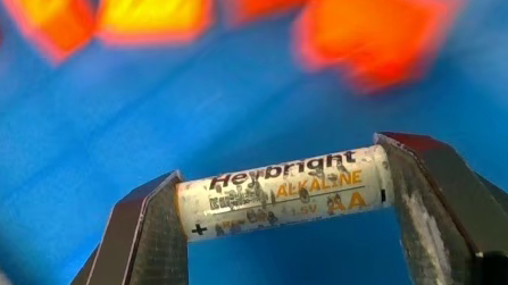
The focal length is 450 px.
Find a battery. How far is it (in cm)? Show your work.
Pixel: (284, 193)
Edge pixels: (178, 214), (388, 174)
Apparent size = sqrt((388 - 178)**2 + (214 - 174)**2) = 214 px
Physical size ~ 4.5 cm
Distance = focal length * physical size / apparent size = 450 * 4.5 / 214 = 9.5 cm
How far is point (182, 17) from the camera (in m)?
0.134
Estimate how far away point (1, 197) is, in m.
0.142
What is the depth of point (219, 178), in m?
0.099
